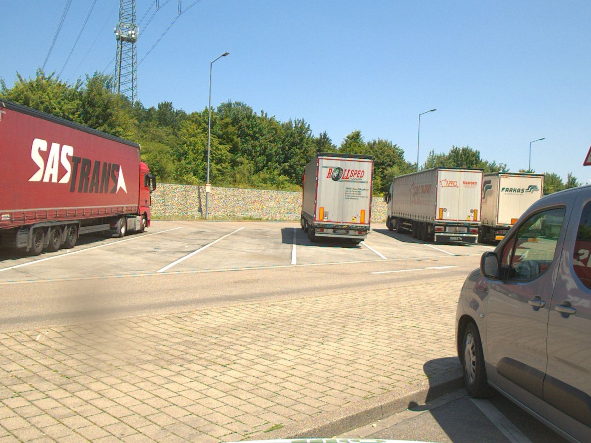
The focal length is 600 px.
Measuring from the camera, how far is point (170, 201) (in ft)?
153

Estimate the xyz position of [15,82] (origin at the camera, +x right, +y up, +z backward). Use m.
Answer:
(-19.51, 9.28, -41.94)

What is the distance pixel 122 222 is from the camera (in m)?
25.9

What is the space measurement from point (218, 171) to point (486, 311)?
160ft

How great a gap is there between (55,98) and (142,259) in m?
29.3

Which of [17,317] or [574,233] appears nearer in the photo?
[574,233]

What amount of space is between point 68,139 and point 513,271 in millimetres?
17604

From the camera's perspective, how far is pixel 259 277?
581 inches

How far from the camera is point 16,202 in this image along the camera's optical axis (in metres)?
16.0

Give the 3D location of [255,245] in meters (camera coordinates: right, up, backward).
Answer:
(-1.69, -0.99, -25.39)

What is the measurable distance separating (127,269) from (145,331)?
9164 millimetres

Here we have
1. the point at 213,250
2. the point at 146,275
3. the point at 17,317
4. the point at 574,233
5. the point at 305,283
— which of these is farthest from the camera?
the point at 213,250

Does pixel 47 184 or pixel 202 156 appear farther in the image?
pixel 202 156

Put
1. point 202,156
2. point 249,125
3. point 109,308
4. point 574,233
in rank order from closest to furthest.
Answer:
point 574,233
point 109,308
point 202,156
point 249,125

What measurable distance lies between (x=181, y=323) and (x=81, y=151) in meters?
14.7

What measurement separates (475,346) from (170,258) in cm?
1484

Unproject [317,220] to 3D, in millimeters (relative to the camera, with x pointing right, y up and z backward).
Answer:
(965, 25, -26697)

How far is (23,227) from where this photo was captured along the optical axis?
54.7 ft

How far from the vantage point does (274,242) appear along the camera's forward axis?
2766 cm

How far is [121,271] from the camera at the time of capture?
1530 cm

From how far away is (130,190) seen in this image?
2683cm

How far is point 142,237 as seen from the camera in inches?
1071

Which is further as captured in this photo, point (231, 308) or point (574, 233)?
point (231, 308)
